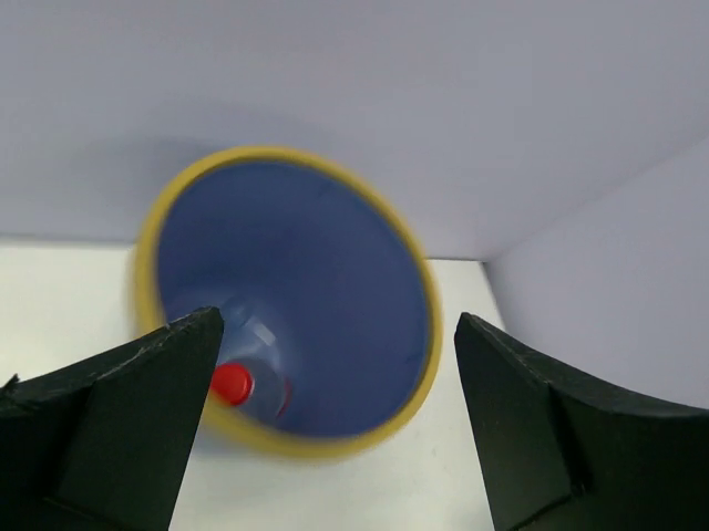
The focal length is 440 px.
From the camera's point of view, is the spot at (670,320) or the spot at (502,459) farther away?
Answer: the spot at (670,320)
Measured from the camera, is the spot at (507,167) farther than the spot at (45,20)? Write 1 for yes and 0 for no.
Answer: 1
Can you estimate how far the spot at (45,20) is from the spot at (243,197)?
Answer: 173 mm
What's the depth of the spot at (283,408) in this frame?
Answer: 516 mm
